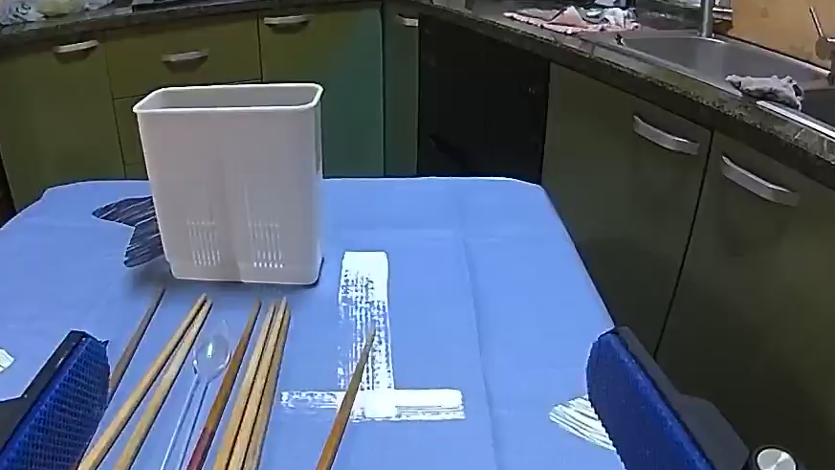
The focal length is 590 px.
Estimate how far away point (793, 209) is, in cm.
57.2
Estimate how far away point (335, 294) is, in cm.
48.7
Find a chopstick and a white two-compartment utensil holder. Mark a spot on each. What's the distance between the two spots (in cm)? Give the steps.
Chopstick: at (342, 416), depth ≈ 35.9 cm
White two-compartment utensil holder: at (236, 157), depth ≈ 44.9 cm
Gap across the image ≈ 18.8 cm
Depth gap = 44.9 − 35.9 = 9.0 cm
Total distance = √(gap across the image² + depth gap²) = √(18.8² + 9.0²) = 20.8 cm
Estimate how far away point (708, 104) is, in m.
0.69
